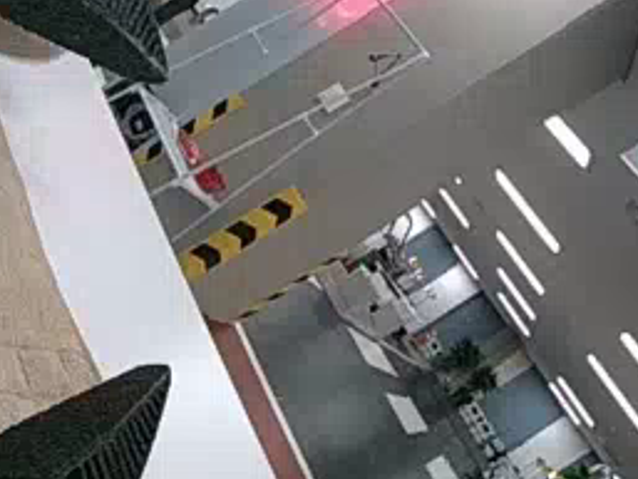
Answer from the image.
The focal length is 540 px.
- white desk pixel: column 117, row 249
- camera-to-spot at column 68, row 162 distance: 2 ft
